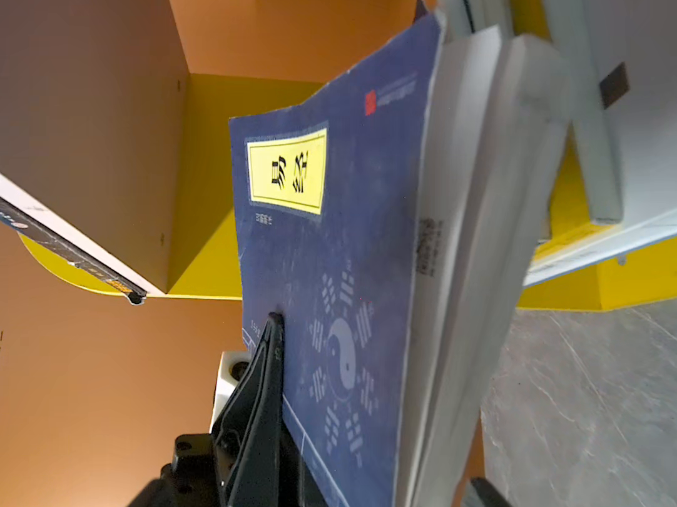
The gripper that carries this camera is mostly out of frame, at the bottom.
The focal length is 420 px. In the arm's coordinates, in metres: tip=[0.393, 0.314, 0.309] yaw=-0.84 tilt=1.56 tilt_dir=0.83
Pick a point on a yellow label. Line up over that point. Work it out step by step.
Yellow label: at (288, 172)
Going straight down, the gripper lands at: (418, 504)
Error right in the image ≈ 0.023 m (measured in the arm's xy plane; from this camera angle, the point appears left of the landing spot)
Error up in the image ≈ 0.124 m
Image right, in the arm's axes = (cos(yaw), sin(yaw)) = (cos(-0.84), sin(-0.84)) = (0.667, -0.745)
Image up, in the arm's axes = (-sin(yaw), cos(yaw)) = (0.745, 0.667)
Move = error right × image right + error up × image up = 0.023 × (0.667, -0.745) + 0.124 × (0.745, 0.667) = (0.108, 0.066) m
Target = tip + move = (0.393, 0.314) + (0.108, 0.066) = (0.501, 0.380) m
Length of the move = √(0.108² + 0.066²) = 0.127 m
Lined up already (within 0.02 m)? 0.127 ≥ 0.02, so no
